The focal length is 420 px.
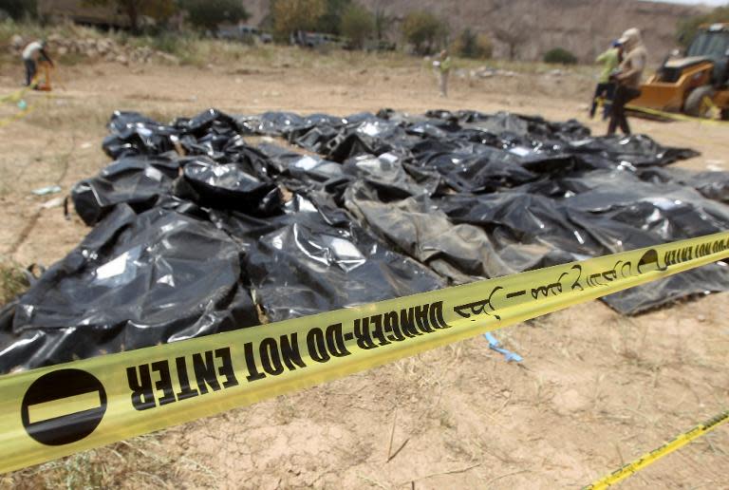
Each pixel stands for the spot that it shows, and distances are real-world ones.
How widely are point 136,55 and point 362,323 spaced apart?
64.4 feet

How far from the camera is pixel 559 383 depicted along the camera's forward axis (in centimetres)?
240

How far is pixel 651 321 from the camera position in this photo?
2.98 meters

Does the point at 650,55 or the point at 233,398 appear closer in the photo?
the point at 233,398

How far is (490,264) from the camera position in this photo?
3230 mm

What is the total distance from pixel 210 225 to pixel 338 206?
1.41 meters

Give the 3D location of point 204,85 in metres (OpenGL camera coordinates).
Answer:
(-5.40, 5.37, -14.23)

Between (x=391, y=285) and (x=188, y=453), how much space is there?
1.51m

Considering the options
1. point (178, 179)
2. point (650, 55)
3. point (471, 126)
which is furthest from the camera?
point (650, 55)

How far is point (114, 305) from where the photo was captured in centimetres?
240

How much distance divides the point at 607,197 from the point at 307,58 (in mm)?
19875

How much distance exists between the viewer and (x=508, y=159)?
17.8 feet

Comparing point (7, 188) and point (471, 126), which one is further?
point (471, 126)

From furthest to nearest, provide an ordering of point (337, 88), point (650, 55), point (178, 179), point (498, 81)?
point (650, 55) > point (498, 81) > point (337, 88) > point (178, 179)

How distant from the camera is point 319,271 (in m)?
2.90

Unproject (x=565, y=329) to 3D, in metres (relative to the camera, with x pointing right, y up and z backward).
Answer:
(1.36, -0.57, -2.86)

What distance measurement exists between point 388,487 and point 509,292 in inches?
38.0

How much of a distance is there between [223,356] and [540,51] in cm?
7362

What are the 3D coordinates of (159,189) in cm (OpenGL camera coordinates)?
(-183, 50, -378)

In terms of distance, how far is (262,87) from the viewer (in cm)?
1451

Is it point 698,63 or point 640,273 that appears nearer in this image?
point 640,273

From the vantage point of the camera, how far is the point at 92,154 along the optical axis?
5633 millimetres

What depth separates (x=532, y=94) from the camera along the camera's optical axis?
1733 cm
